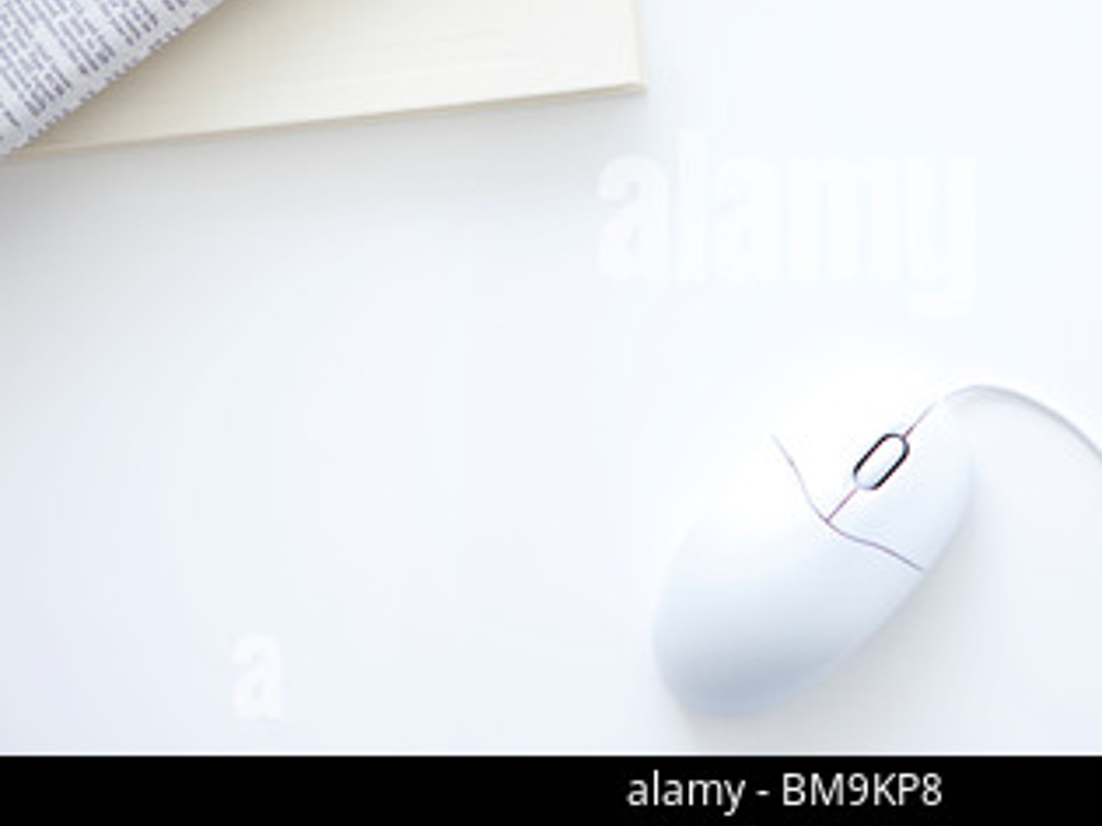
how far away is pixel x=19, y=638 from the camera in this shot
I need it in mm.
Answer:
667 mm
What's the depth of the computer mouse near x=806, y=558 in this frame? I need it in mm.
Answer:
622 mm
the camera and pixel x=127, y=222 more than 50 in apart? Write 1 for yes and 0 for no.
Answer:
0
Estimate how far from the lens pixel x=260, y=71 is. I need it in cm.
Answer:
63.2 cm
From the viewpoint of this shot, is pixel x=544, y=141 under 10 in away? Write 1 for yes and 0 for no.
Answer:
0
